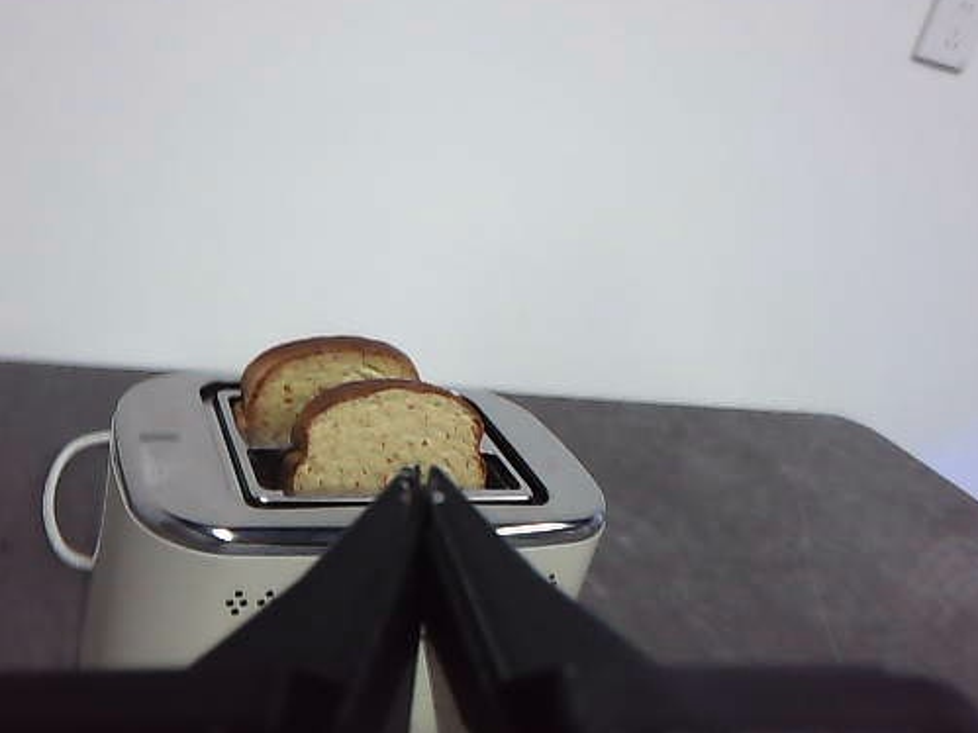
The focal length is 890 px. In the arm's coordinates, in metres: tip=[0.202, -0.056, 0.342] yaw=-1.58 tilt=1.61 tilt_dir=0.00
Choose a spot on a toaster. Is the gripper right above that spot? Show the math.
Toaster: at (202, 537)
Spot straight below the gripper: below the picture
Error right in the picture ≈ -0.056 m
Error up in the picture ≈ 0.209 m
Picture right, in the arm's axes = (cos(yaw), sin(yaw)) = (cos(-1.58), sin(-1.58)) = (-0.009, -1.000)
Picture up, in the arm's axes = (-sin(yaw), cos(yaw)) = (1.000, -0.009)
Move = error right · picture right + error up · picture up = -0.056 · (-0.009, -1.000) + 0.209 · (1.000, -0.009) = (0.210, 0.054) m
New position = tip + move = (0.202, -0.056) + (0.210, 0.054) = (0.412, -0.002) m
Length of the move = √(0.210² + 0.054²) = 0.217 m
Lined up (within 0.02 m)? 0.217 ≥ 0.02, so no
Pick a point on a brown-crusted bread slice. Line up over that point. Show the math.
Brown-crusted bread slice: at (369, 430)
Spot straight below the gripper: below the picture
Error right in the picture ≈ 0.004 m
Error up in the picture ≈ 0.275 m
Picture right, in the arm's axes = (cos(yaw), sin(yaw)) = (cos(-1.58), sin(-1.58)) = (-0.009, -1.000)
Picture up, in the arm's axes = (-sin(yaw), cos(yaw)) = (1.000, -0.009)
Move = error right · picture right + error up · picture up = 0.004 · (-0.009, -1.000) + 0.275 · (1.000, -0.009) = (0.275, -0.006) m
New position = tip + move = (0.202, -0.056) + (0.275, -0.006) = (0.477, -0.062) m
Length of the move = √(0.275² + (-0.006)²) = 0.275 m
Already lined up (within 0.02 m)? 0.275 ≥ 0.02, so no
